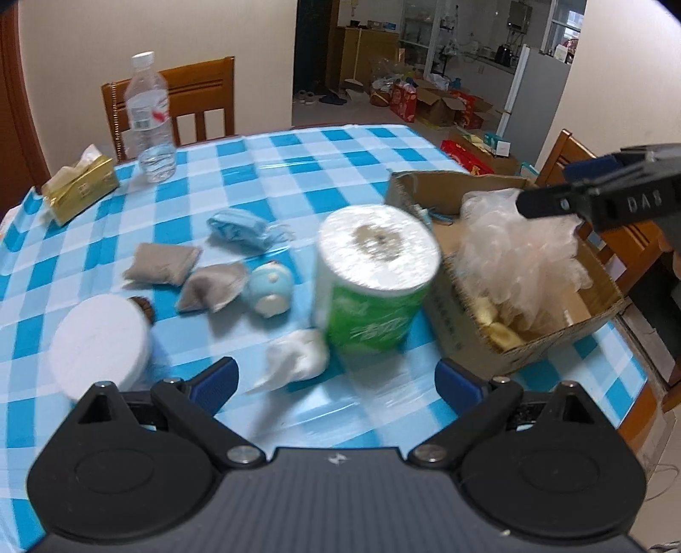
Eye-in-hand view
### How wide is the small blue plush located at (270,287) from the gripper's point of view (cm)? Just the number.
4.2

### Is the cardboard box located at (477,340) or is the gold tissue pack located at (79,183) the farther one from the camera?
gold tissue pack

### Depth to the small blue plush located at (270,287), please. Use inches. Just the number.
10.7

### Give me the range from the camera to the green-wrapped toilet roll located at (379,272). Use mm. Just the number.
219

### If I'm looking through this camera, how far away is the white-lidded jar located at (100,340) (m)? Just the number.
0.187

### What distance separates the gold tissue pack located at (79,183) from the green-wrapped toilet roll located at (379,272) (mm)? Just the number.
482

